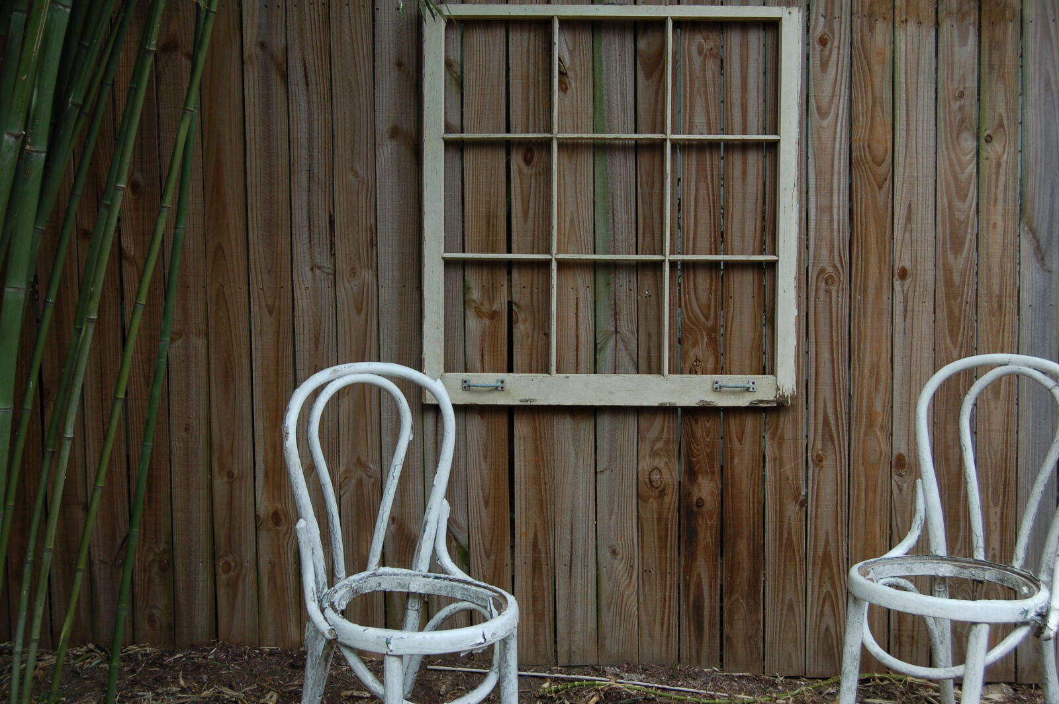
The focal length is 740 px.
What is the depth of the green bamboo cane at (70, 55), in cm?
155.0
